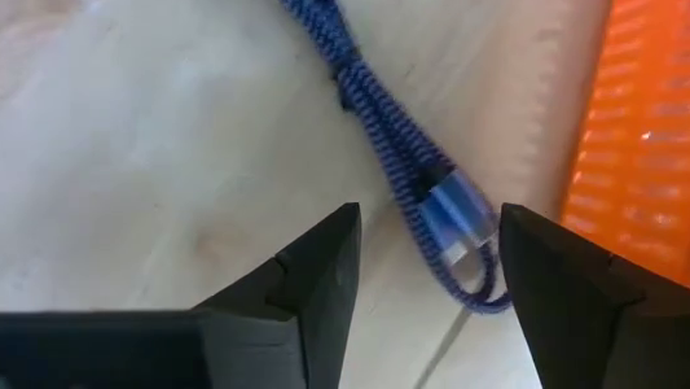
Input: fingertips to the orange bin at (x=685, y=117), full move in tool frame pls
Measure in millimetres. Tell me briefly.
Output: About 59 millimeters right, 29 millimeters up and 2 millimeters forward.
